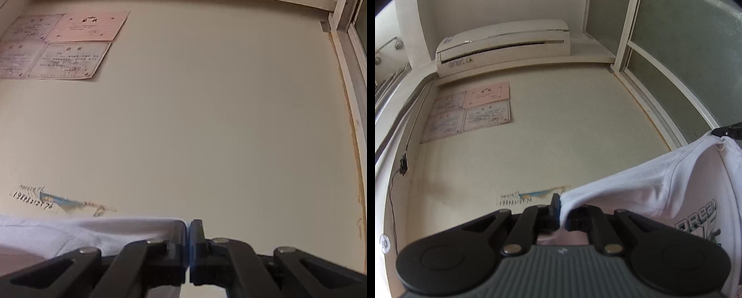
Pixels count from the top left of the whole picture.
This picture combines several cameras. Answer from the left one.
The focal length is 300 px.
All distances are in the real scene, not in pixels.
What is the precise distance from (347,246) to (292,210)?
0.14 meters

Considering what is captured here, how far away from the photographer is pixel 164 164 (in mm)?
672

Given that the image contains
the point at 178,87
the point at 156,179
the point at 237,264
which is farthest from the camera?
the point at 178,87

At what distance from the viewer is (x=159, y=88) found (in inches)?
32.75

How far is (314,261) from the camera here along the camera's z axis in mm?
82

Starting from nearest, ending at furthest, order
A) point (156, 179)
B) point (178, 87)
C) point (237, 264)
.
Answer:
point (237, 264), point (156, 179), point (178, 87)

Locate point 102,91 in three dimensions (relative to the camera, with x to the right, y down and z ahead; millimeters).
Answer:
(-224, -160, 831)

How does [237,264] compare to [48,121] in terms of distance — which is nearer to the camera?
[237,264]

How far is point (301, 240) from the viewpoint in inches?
21.51

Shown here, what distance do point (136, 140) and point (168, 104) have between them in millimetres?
142

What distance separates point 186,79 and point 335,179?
0.48 meters

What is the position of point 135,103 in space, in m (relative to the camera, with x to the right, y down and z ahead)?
(-0.126, -0.121, 0.798)

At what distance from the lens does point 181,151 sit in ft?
2.28

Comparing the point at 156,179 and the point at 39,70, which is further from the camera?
the point at 39,70

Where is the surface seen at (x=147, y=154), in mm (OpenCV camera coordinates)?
(-82, 12, 691)

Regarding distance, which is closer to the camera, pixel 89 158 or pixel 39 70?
pixel 89 158

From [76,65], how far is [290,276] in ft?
3.18

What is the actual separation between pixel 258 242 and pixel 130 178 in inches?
11.72

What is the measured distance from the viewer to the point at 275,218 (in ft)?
1.90

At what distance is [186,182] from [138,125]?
0.20 m

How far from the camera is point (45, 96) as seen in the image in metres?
0.83

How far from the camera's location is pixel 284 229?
563 mm

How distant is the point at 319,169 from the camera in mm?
660
